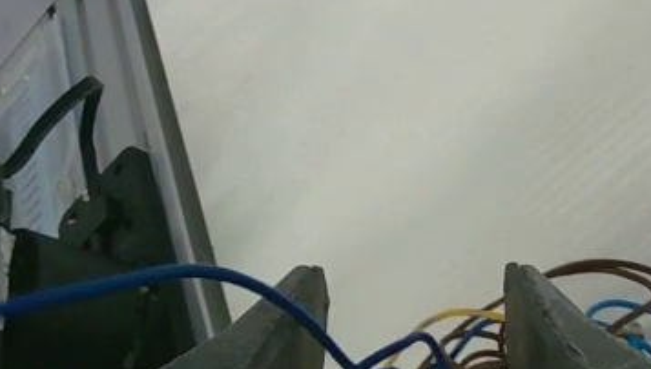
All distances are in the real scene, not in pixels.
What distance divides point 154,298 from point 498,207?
0.541 ft

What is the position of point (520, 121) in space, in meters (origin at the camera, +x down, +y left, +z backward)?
(-0.022, -0.068, -0.269)

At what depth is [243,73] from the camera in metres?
0.398

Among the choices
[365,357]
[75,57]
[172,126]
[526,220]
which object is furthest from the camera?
[75,57]

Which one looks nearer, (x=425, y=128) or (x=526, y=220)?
(x=526, y=220)

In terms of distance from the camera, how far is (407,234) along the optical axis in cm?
28.8

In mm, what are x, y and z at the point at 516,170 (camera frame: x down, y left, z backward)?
(-5, -66, -263)

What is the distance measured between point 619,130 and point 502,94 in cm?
5.1

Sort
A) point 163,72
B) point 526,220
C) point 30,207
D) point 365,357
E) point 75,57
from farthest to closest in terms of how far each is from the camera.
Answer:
point 75,57 > point 30,207 > point 163,72 > point 365,357 > point 526,220

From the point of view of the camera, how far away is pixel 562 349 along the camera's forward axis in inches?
3.75

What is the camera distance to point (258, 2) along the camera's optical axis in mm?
411

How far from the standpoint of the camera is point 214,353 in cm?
10.2

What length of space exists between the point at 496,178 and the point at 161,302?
0.536ft

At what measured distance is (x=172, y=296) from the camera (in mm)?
355

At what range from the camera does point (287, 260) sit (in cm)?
32.8

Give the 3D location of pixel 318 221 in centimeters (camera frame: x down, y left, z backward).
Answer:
(1.5, 0.2, -32.4)

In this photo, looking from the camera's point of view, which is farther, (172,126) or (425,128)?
(172,126)

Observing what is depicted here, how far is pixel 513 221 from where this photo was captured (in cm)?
25.7

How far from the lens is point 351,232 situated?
1.011 feet

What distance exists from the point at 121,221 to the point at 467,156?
199 millimetres

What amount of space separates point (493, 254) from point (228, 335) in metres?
0.165

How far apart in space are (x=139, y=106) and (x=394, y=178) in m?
0.201

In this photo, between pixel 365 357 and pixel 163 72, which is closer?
pixel 365 357
